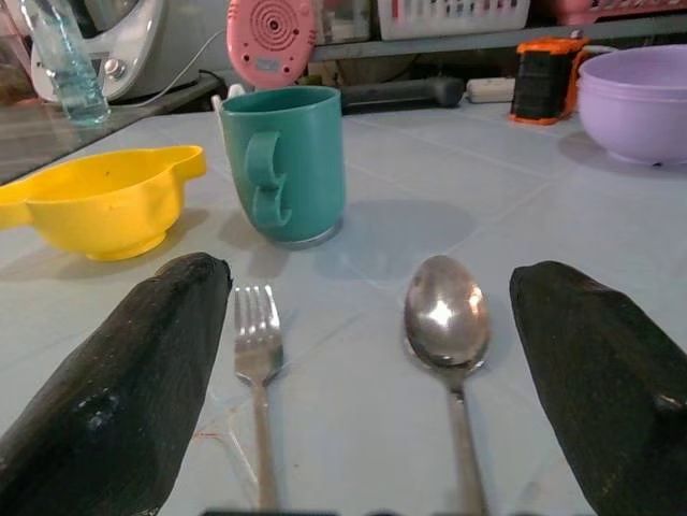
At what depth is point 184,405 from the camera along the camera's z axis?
0.07 metres

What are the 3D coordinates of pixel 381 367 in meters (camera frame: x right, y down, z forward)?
(0.019, 0.053, 0.199)

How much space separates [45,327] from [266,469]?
175 mm

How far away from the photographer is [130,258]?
31.4cm

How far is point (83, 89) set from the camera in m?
0.72

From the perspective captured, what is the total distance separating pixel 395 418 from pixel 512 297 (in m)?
0.09

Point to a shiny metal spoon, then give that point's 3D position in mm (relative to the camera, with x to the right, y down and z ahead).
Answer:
(446, 312), at (47, 27, 193)

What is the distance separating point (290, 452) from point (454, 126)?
45.8cm

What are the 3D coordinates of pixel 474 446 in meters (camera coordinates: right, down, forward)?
(0.050, 0.072, 0.159)

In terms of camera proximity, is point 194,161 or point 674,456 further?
point 194,161

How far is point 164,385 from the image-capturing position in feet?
0.22

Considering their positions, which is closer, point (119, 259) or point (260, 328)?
point (260, 328)

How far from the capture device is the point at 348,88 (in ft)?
2.01

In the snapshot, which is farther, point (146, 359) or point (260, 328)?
point (260, 328)

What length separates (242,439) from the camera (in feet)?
0.56

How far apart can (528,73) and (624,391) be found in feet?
1.69

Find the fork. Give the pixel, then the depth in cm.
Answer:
[254,355], 21.3 cm

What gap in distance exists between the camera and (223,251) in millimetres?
310

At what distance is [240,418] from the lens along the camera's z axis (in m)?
0.18
